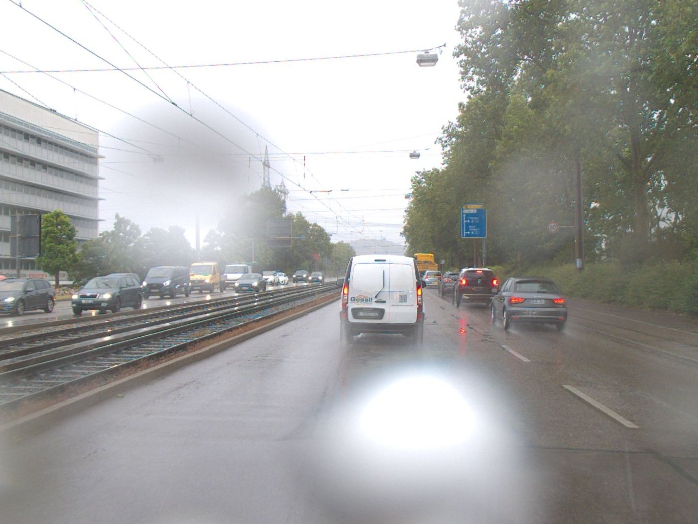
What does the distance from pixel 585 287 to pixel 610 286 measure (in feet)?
16.8

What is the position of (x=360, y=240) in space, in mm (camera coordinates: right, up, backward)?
(225, 401, -15969)

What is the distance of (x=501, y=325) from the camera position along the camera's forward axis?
22872 mm

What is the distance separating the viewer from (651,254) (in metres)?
35.1

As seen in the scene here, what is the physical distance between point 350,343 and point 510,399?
20.0ft

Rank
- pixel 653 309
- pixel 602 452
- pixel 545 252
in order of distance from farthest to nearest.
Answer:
1. pixel 545 252
2. pixel 653 309
3. pixel 602 452

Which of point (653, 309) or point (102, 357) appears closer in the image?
point (102, 357)

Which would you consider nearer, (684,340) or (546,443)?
(546,443)

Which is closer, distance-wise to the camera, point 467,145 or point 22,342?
point 22,342

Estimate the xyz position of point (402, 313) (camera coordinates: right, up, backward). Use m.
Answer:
(1.05, -0.96, -15.89)

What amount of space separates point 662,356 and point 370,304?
588 cm

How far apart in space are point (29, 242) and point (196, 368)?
4673cm

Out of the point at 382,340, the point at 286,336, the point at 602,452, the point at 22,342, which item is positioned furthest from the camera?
the point at 22,342

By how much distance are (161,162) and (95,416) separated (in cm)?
4555

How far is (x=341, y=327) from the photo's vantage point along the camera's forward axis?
51.5ft

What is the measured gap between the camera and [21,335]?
22.5 m

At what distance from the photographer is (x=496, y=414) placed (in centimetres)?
877

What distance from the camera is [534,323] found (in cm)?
2076

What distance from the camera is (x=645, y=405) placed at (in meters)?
9.79

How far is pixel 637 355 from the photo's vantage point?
16.2m

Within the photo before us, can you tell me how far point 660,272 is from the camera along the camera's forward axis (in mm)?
29534

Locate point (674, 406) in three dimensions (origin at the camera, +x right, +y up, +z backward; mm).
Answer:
(3882, -1643, -9591)

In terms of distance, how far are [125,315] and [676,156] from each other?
71.6 feet
